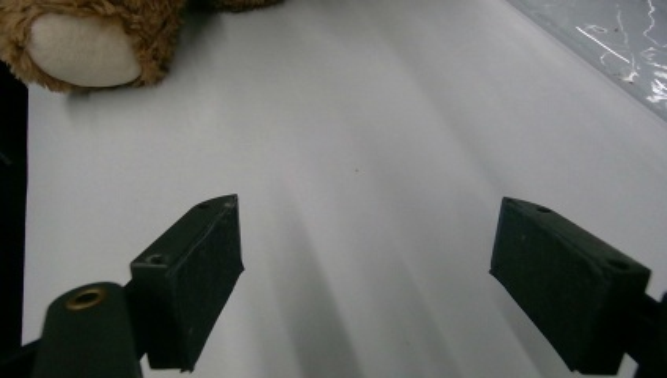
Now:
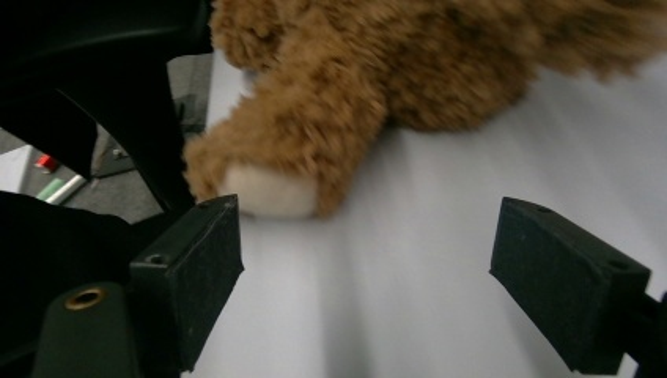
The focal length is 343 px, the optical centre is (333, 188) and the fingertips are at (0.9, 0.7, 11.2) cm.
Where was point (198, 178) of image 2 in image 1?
[3, 39]
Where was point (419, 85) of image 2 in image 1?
out of view
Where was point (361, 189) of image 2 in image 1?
[186, 60]
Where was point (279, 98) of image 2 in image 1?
out of view
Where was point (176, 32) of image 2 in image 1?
out of view
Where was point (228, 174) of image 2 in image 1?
[32, 27]
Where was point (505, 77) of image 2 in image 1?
out of view
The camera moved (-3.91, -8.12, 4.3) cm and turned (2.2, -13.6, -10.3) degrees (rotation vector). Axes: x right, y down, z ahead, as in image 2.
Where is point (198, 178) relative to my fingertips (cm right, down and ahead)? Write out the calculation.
Same point in image 1: (3, 39)
Lens distortion: small
Without the rotation = (3, 39) rotated by (-2.2, 13.6, 10.3) degrees = (159, 36)
Parallax in y = 36 - 178 = -142 px
Pixels from centre = 36 - 188 = -152 px
Depth = (focal length * move down - pixels from centre * move ahead) / parallax = (343 * (-8.12) - (-152) * 4.3) / (-142) = (-2785.16 - (-653.6)) / (-142) = -2131.56 / (-142) = 15.0 cm
Right of the camera = (x - centre x) * depth / focal length = (198 - 333) * 15.0 / 343 = -5.9 cm
Down from the camera = (y - centre y) * depth / focal length = (178 - 188) * 15.0 / 343 = -0.4 cm
Offset = (right, down, depth) - fingertips = (-5.9, -0.4, 15.0) - (0.9, 0.7, 11.2) = (-6.8, -1.1, 3.8) cm
Is that point where the fingertips would close? no
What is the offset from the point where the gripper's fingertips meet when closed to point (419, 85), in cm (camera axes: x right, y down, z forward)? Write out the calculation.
Same point in image 1: out of view, so can't triangulate
Depth by eye ≈ 17.2 cm
Right of the camera = (x - centre x) * depth / focal length = (419 - 333) * 17.2 / 343 = 4.3 cm
Down from the camera = (y - centre y) * depth / focal length = (85 - 188) * 17.2 / 343 = -5.2 cm
Offset = (right, down, depth) - fingertips = (4.3, -5.2, 17.2) - (0.9, 0.7, 11.2) = (3.4, -5.9, 6.0) cm
Is that point where the fingertips would close? no
